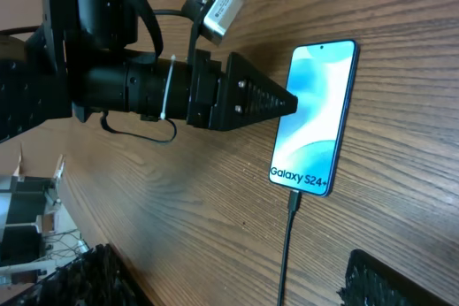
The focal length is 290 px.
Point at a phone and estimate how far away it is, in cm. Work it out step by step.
Pixel: (323, 61)
Endpoints: (299, 190), (327, 43)
Apparent span = √((327 − 299)² + (190 − 43)²) = 150 px
Physical span ≈ 15.5 cm
Distance from the camera = focal length × physical span ÷ apparent span = 290 × 15.5 ÷ 150 = 30.0 cm
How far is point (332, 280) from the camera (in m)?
0.274
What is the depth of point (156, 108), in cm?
26.2
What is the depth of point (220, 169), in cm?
39.7
